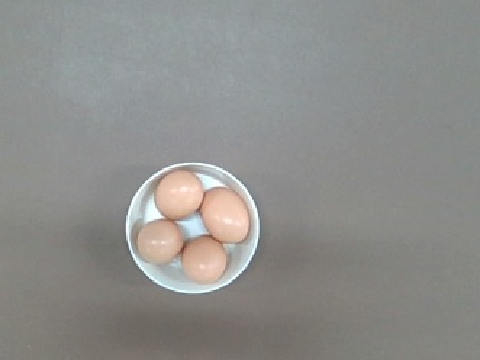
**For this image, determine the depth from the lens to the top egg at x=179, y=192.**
49.7 centimetres

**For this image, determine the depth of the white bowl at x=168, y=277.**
52.2 centimetres

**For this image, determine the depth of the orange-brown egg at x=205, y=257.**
50.9 centimetres

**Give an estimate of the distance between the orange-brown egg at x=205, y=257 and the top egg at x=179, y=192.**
6.4 centimetres

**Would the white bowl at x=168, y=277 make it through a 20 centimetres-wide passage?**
yep

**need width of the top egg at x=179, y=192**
4.5 centimetres

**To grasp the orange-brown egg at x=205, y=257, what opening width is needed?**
4.2 centimetres

